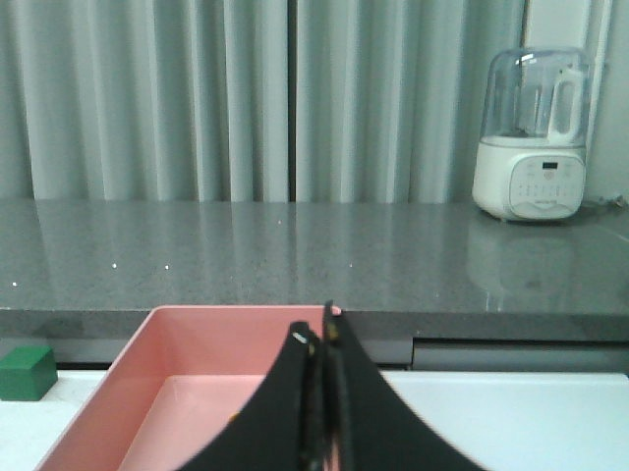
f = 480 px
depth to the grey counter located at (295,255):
32.3 inches
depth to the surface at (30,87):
46.2 inches
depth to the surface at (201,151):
47.7 inches
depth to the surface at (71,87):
48.0 inches
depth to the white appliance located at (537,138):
38.0 inches
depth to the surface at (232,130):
47.2 inches
